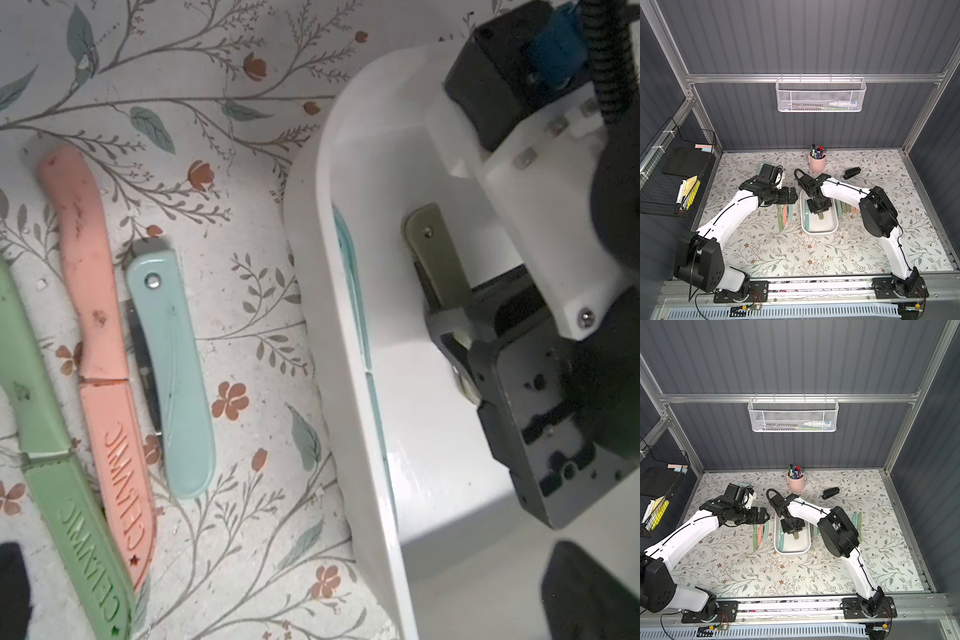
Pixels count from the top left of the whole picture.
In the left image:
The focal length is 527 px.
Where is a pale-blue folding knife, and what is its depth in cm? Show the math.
Location: (167, 371)
Edge pixels: (140, 374), (200, 361)
Apparent size = √((200 - 140)² + (374 - 361)²) = 61 px
Real size ≈ 2.5 cm
Distance = focal length · real size / apparent size = 527 · 2.5 / 61 = 21.6 cm
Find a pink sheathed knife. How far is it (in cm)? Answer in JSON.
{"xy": [93, 322], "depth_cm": 20.4}
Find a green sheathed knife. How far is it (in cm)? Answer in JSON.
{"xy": [28, 386], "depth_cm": 19.4}
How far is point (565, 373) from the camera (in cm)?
17.7
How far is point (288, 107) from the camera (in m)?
0.242
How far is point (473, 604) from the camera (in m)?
0.251
